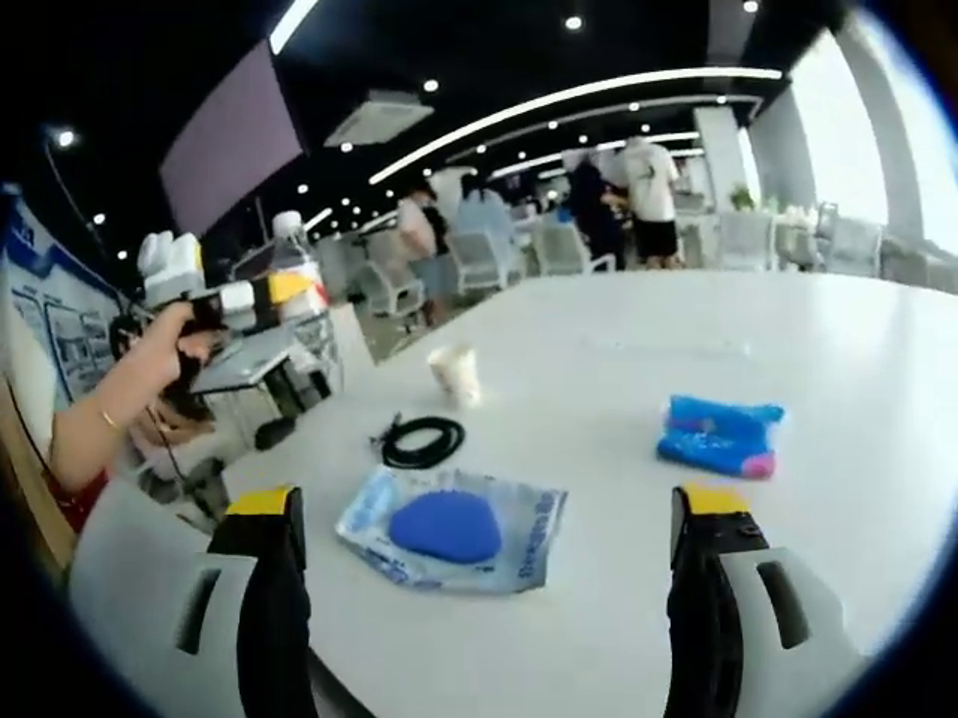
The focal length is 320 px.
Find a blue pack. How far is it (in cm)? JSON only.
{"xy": [720, 437], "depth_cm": 24.4}
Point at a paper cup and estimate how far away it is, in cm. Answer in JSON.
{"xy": [464, 385], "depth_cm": 44.7}
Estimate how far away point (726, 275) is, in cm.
72.0
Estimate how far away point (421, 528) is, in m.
0.26
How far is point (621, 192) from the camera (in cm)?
219.3
